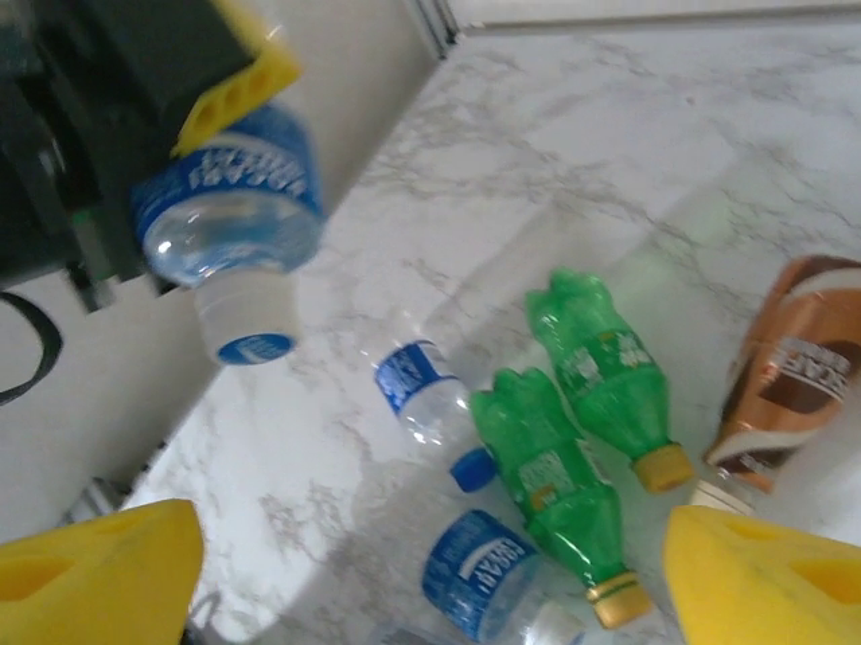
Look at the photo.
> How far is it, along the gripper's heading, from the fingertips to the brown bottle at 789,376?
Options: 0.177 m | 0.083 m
0.177 m
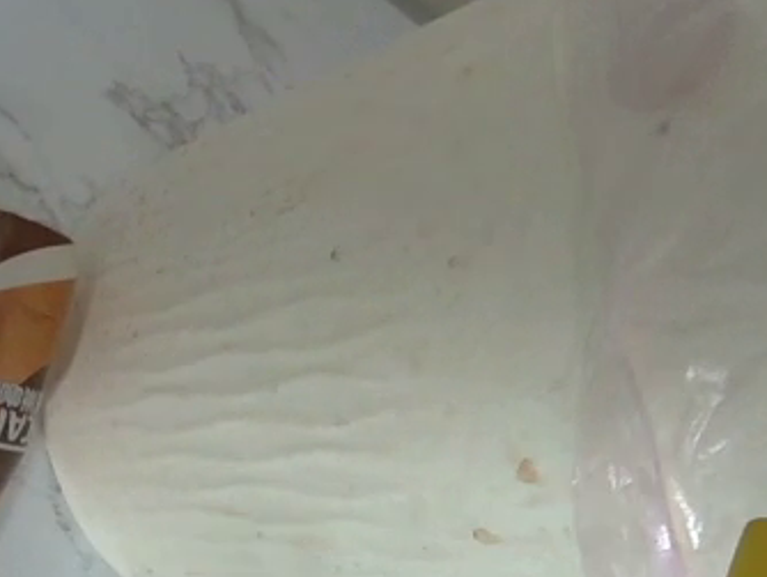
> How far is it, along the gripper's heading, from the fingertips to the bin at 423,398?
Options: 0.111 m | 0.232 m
0.111 m
